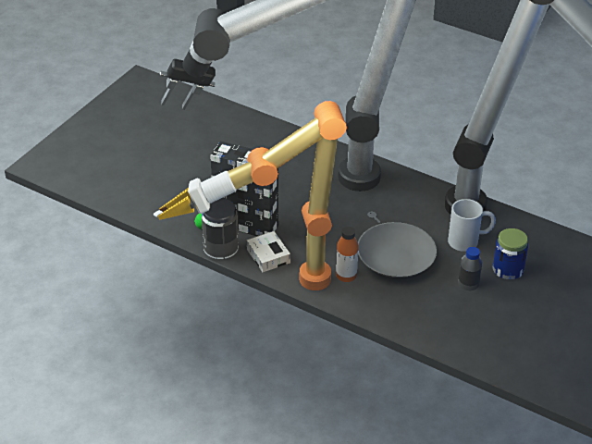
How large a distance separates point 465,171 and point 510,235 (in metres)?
0.209

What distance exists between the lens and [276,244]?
2882 mm

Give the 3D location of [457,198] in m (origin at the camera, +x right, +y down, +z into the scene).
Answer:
(0.391, -0.057, 2.991)

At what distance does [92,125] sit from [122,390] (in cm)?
78.4

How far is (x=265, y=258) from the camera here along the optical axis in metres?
2.847

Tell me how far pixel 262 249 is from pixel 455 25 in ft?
7.705

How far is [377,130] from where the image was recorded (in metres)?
2.954

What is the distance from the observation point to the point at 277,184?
2880 millimetres

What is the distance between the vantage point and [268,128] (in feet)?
10.710

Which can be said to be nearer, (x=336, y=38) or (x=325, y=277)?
(x=325, y=277)

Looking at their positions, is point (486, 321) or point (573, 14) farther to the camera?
point (486, 321)

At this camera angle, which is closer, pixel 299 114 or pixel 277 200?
pixel 277 200

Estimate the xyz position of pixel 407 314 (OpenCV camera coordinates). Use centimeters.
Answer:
(24.9, 20.6, 276.1)

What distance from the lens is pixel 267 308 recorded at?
148.58 inches

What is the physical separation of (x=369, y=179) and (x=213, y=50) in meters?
0.571

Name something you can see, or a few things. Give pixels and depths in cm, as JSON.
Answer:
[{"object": "bowl", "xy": [397, 249], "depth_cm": 291.3}]

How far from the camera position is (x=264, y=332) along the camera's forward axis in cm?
369.9

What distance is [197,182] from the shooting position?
2594mm
